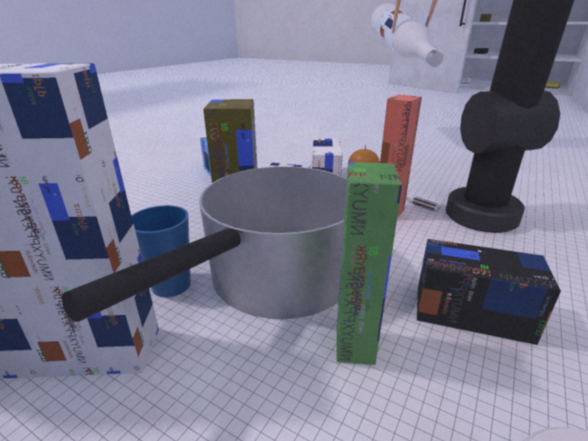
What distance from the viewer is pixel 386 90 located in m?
1.884

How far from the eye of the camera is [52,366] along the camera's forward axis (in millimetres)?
348

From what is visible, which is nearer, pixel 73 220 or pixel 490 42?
pixel 73 220

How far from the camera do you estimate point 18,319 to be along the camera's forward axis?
32.0cm

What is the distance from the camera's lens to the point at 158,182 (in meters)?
0.792

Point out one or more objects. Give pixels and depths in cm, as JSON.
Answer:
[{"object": "box", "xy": [366, 258], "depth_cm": 30.8}]

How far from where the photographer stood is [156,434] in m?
0.304

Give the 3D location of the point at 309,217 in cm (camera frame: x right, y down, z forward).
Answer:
(2.5, -0.4, 56.8)

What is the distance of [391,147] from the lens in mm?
590

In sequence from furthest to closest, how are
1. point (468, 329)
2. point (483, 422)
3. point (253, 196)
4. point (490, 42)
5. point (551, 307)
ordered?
point (490, 42), point (253, 196), point (468, 329), point (551, 307), point (483, 422)

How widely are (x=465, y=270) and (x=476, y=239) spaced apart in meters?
0.227

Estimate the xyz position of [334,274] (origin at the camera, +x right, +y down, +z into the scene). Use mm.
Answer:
(46, 61, 419)

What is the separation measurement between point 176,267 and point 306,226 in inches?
11.69

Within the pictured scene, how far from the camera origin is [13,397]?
0.336 meters

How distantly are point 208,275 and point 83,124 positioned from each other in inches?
10.96

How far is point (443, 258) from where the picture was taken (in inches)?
15.86

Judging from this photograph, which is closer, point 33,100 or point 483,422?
point 33,100

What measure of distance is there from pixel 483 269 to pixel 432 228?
0.233m
